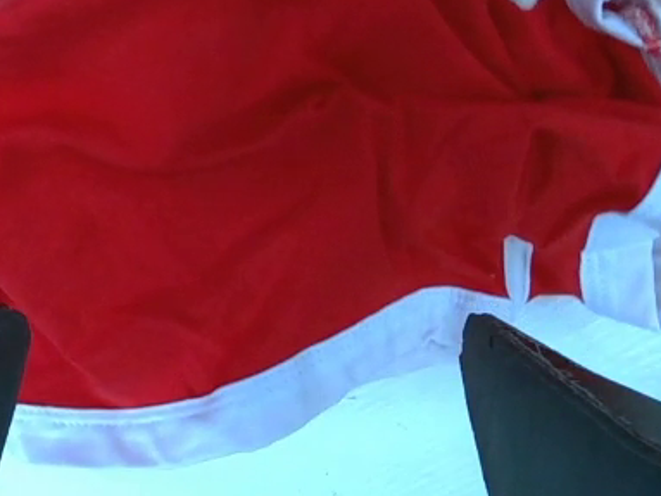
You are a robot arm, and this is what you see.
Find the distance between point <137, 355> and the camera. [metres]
0.216 metres.
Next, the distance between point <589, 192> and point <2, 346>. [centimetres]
13.5 centimetres.
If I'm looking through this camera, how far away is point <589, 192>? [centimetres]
18.3 centimetres.
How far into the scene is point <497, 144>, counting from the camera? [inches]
7.5 inches.
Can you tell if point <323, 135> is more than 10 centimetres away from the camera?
Yes.
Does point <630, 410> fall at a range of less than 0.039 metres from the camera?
No.
